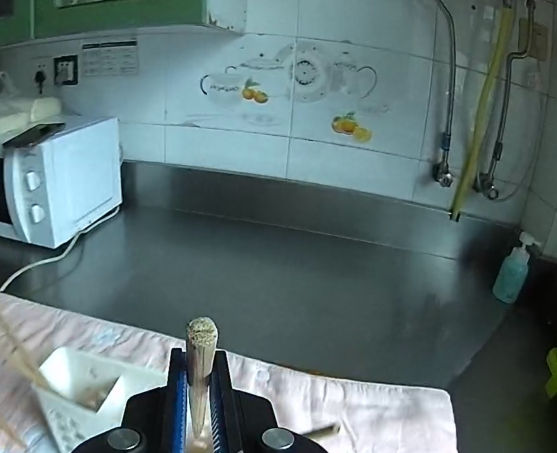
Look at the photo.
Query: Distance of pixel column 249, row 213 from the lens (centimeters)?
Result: roughly 106.0 cm
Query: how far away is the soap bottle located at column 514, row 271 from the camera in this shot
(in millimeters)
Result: roughly 821 mm
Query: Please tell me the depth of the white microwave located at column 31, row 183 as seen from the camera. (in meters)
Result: roughly 0.713 m
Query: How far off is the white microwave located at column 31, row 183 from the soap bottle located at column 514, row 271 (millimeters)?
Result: roughly 1083 mm
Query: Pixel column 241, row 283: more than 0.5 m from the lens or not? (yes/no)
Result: yes
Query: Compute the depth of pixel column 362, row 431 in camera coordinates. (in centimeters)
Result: roughly 46.1 cm
